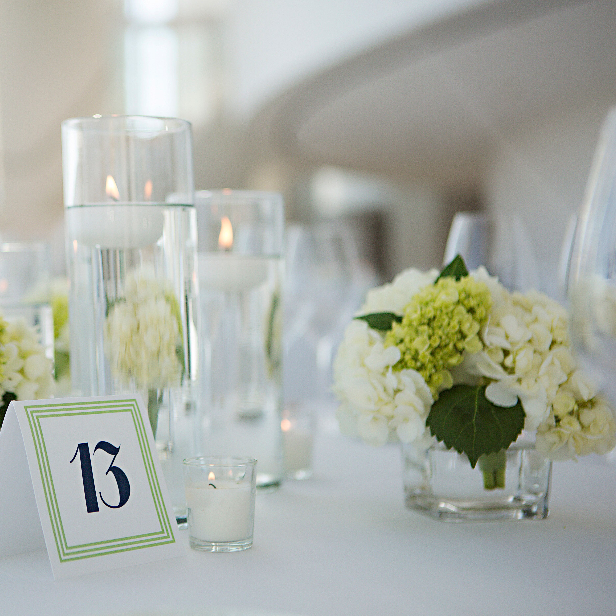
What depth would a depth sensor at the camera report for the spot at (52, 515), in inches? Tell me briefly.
31.5 inches, roughly.
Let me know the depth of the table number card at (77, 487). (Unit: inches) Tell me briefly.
Depth: 32.4 inches.
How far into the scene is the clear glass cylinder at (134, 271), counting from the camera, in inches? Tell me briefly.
About 36.1 inches.
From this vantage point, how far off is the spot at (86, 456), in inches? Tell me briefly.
33.0 inches from the camera.
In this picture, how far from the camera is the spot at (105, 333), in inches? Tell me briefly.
Close to 35.9 inches.
